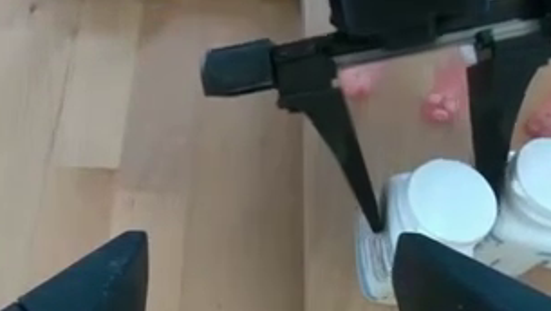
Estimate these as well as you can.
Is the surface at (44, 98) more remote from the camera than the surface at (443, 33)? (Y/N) Y
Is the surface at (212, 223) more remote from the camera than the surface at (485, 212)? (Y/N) Y
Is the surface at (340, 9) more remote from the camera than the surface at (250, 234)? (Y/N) N
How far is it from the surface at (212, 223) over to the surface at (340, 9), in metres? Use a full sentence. The vector from the surface at (212, 223) to the surface at (340, 9) has a length of 0.170 meters.
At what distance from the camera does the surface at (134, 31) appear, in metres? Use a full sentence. Relative to the camera, the surface at (134, 31) sits at a depth of 0.430 meters.
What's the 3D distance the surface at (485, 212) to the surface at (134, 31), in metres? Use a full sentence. The direct distance between the surface at (485, 212) and the surface at (134, 31) works out to 0.279 meters.
